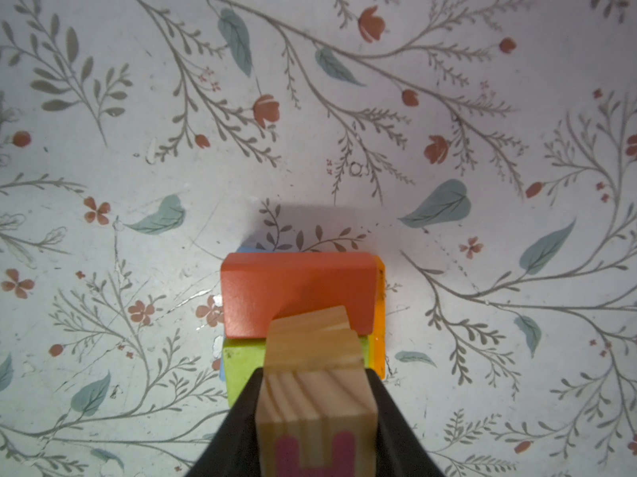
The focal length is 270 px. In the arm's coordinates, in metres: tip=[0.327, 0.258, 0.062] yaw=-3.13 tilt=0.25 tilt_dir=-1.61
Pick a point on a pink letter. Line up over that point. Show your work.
Pink letter: at (314, 416)
Going straight down, the gripper lands at: (312, 384)
Error right in the image ~ 0.000 m
Error up in the image ~ 0.015 m, ignoring height (the point only appears below the landing spot because of the viewpoint)
Image right, in the arm's axes = (cos(yaw), sin(yaw)) = (cos(-3.13), sin(-3.13)) = (-1.000, -0.012)
Image up, in the arm's axes = (-sin(yaw), cos(yaw)) = (0.012, -1.000)
Move = error right * image right + error up * image up = 0.000 * (-1.000, -0.012) + 0.015 * (0.012, -1.000) = (0.000, -0.015) m
Target = tip + move = (0.327, 0.258) + (0.000, -0.015) = (0.327, 0.243) m
Length of the move = sqrt(0.000**2 + (-0.015)**2) = 0.015 m
Lined up before moving (within 0.02 m)? 0.015 < 0.02, so yes
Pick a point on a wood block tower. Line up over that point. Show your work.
Wood block tower: at (295, 284)
Going straight down, the gripper lands at: (312, 384)
Error right in the image ~ -0.007 m
Error up in the image ~ 0.029 m
Image right, in the arm's axes = (cos(yaw), sin(yaw)) = (cos(-3.13), sin(-3.13)) = (-1.000, -0.012)
Image up, in the arm's axes = (-sin(yaw), cos(yaw)) = (0.012, -1.000)
Move = error right * image right + error up * image up = -0.007 * (-1.000, -0.012) + 0.029 * (0.012, -1.000) = (0.007, -0.029) m
Target = tip + move = (0.327, 0.258) + (0.007, -0.029) = (0.334, 0.229) m
Length of the move = sqrt(0.007**2 + (-0.029)**2) = 0.030 m
Lined up before moving (within 0.02 m)? 0.030 >= 0.02, so no
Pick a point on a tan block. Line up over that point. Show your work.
Tan block: at (314, 338)
Going straight down, the gripper lands at: (312, 384)
Error right in the image ~ 0.000 m
Error up in the image ~ 0.018 m
Image right, in the arm's axes = (cos(yaw), sin(yaw)) = (cos(-3.13), sin(-3.13)) = (-1.000, -0.012)
Image up, in the arm's axes = (-sin(yaw), cos(yaw)) = (0.012, -1.000)
Move = error right * image right + error up * image up = 0.000 * (-1.000, -0.012) + 0.018 * (0.012, -1.000) = (0.000, -0.018) m
Target = tip + move = (0.327, 0.258) + (0.000, -0.018) = (0.327, 0.240) m
Length of the move = sqrt(0.000**2 + (-0.018)**2) = 0.018 m
Lined up before moving (within 0.02 m)? 0.018 < 0.02, so yes
